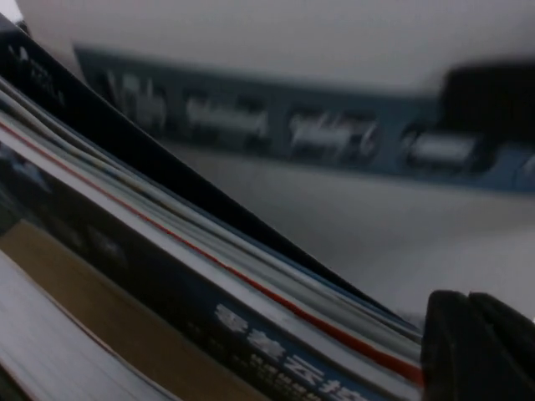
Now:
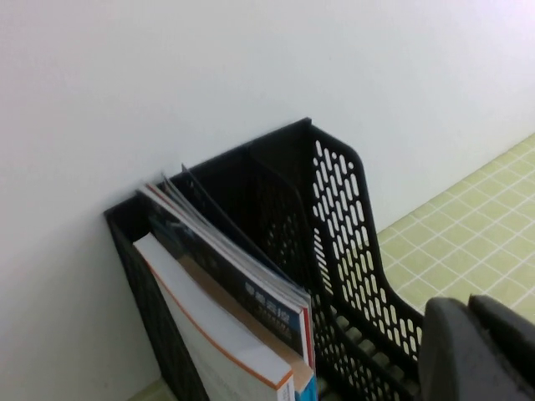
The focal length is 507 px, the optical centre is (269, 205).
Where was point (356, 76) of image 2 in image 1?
out of view
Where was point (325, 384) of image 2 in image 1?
hidden
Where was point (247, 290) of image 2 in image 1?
[222, 320]
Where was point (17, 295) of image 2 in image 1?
out of view
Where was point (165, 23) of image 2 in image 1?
out of view
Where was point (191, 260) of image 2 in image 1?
[43, 233]
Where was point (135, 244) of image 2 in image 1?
out of view
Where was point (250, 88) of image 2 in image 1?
out of view
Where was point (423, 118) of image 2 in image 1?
out of view
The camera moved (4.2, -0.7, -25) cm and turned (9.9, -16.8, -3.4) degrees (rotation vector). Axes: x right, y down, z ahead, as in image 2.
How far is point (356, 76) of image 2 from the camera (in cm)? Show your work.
Match in image 1: out of view, so can't triangulate
Estimated depth ≈ 59.0 cm
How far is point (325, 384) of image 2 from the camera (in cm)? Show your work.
Match in image 1: hidden, so can't triangulate
Estimated depth ≈ 64.4 cm
